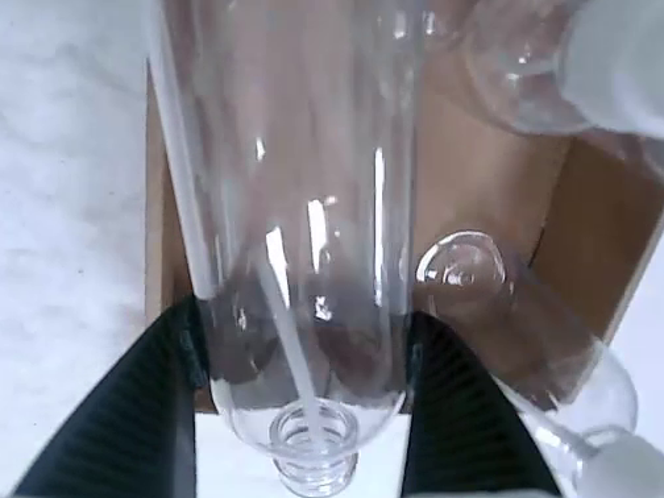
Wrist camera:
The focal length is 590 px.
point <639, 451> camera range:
16.2 cm
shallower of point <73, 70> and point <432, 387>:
point <432, 387>
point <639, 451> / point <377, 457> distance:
14.7 cm
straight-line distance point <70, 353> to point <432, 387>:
17.1 cm
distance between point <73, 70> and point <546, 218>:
18.4 cm
